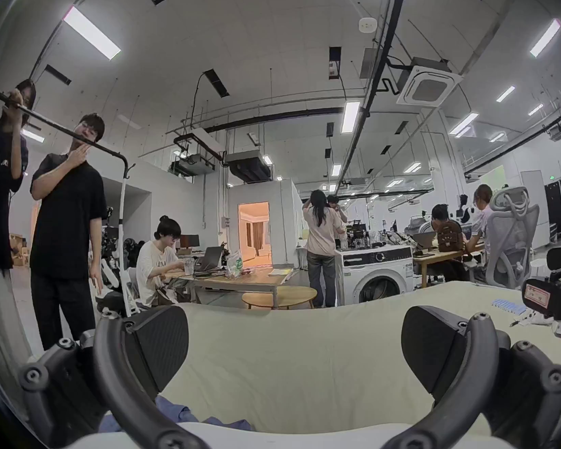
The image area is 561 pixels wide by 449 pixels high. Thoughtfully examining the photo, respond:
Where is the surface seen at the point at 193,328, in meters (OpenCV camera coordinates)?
(-0.418, 0.499, 0.791)

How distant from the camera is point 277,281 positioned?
1215mm

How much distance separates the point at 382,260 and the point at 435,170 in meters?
6.39

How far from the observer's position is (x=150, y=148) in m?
6.09

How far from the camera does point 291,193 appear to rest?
254.97 inches

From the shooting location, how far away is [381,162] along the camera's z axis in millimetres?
7963

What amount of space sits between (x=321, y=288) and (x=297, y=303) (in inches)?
40.55

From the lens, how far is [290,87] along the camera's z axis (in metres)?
4.65

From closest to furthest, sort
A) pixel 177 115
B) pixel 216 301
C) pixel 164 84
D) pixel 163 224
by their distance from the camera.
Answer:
pixel 163 224 → pixel 216 301 → pixel 164 84 → pixel 177 115

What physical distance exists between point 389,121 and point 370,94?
13.428ft

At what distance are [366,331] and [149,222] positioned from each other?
16.605ft

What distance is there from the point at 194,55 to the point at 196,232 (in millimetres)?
5032

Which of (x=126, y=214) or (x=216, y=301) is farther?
(x=126, y=214)

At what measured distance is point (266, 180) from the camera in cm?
671.2

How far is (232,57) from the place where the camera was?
335.6cm

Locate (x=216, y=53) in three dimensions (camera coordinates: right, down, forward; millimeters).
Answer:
(-1556, -3903, 3148)

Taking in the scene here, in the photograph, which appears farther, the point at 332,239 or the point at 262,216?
the point at 262,216

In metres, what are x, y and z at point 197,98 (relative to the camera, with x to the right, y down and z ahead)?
(-2.575, -3.763, 4.717)

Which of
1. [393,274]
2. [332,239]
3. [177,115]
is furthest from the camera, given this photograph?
[177,115]

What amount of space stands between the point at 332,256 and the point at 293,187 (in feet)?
15.07

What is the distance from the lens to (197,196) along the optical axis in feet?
20.14

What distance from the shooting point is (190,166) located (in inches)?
213.78

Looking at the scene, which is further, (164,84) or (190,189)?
(190,189)
